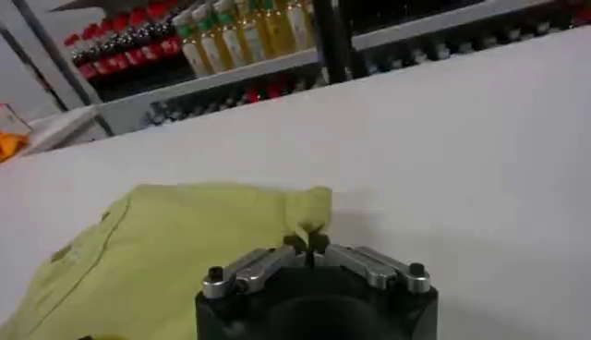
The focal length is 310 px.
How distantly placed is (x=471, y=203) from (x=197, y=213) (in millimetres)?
240

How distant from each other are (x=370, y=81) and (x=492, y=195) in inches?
10.61

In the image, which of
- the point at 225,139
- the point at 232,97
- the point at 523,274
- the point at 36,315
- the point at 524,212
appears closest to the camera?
the point at 523,274

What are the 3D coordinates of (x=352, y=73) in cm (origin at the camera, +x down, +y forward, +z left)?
(-29.4, 87.9, -15.3)

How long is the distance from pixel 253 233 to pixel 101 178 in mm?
311

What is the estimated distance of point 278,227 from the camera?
260mm

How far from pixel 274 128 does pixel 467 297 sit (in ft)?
0.988

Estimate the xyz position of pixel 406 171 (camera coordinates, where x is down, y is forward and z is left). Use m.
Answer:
(-0.004, 0.270, -0.095)

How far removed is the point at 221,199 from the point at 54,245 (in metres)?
0.204

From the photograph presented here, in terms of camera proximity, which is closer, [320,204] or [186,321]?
[186,321]

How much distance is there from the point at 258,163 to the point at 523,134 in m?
0.259

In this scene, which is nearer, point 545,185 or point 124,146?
point 545,185

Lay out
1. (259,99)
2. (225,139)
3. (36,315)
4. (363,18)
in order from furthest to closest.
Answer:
1. (259,99)
2. (363,18)
3. (225,139)
4. (36,315)

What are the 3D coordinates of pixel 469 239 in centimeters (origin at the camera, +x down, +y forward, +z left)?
(4.2, 19.9, -11.2)

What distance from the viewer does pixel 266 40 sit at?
94.6cm

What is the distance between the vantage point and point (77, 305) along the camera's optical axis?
0.804ft

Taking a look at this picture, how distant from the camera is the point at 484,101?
0.321 meters

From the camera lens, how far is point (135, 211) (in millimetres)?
330

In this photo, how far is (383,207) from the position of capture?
243 mm

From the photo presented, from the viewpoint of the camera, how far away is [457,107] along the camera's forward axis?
0.326 metres

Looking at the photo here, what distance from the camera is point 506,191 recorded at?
0.221 m

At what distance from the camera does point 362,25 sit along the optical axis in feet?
2.862

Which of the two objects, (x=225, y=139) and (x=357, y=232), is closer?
(x=357, y=232)
